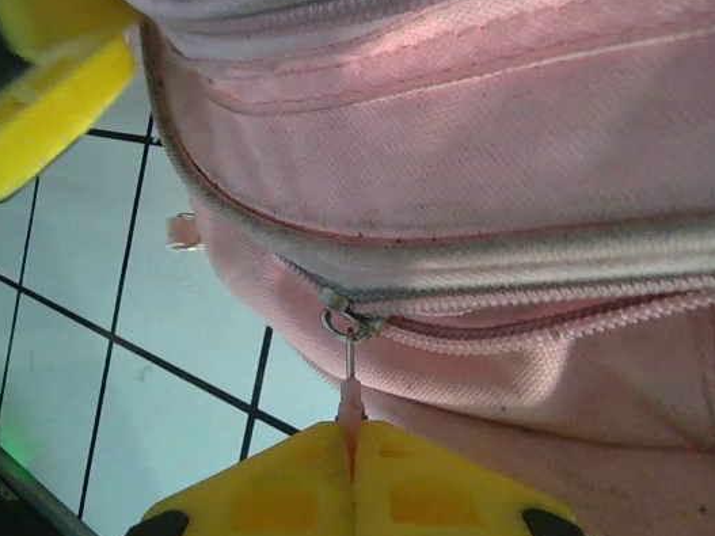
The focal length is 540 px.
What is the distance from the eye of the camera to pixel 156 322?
0.247 meters

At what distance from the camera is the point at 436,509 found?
0.238ft

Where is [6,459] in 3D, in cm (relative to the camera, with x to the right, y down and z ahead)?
(-21.4, 11.7, 31.8)

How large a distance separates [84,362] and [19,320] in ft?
0.243

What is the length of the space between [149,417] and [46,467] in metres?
0.099

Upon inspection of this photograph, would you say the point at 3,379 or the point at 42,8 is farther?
the point at 3,379

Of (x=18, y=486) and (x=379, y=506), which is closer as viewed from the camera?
(x=379, y=506)

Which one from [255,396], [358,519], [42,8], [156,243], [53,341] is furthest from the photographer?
[53,341]

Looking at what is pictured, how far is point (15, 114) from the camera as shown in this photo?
102mm

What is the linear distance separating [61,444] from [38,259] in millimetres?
106

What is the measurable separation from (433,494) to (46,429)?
296 mm

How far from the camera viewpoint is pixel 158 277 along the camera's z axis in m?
0.247

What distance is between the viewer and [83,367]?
27.8cm

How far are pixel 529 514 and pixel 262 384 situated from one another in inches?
6.29

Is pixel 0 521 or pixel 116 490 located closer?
pixel 116 490

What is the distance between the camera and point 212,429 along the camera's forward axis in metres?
0.225

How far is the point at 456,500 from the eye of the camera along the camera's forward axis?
71mm

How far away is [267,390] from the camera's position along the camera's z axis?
8.25 inches

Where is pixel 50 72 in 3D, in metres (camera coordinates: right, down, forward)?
(-0.059, -0.037, 0.099)

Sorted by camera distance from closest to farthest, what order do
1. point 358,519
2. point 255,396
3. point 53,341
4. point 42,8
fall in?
point 358,519
point 42,8
point 255,396
point 53,341

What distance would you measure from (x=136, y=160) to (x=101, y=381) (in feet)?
0.372

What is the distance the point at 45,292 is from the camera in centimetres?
30.1

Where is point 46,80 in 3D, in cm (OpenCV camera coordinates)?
(-6.0, -3.6, 10.0)
